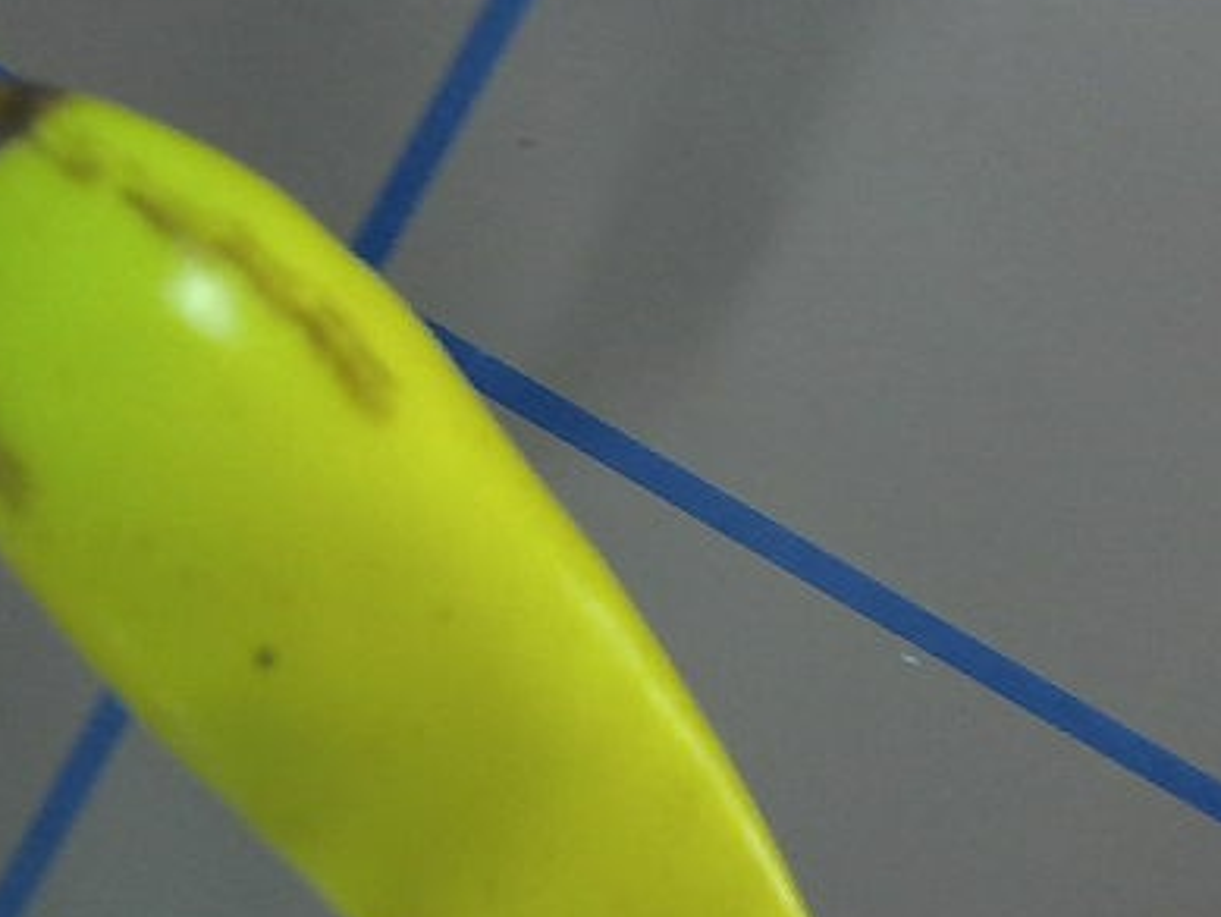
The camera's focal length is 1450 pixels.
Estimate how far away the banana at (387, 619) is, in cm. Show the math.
Actual size ≈ 3.7 cm
Edge pixels: (199, 774), (547, 489)
Size in pixels = √((547 − 199)² + (774 − 489)²) = 450 px
Distance = focal length × actual size / size in pixels = 1450 × 3.7 / 450 = 11.9 cm
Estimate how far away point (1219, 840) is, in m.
0.40
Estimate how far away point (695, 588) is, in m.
0.39
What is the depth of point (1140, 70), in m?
0.37
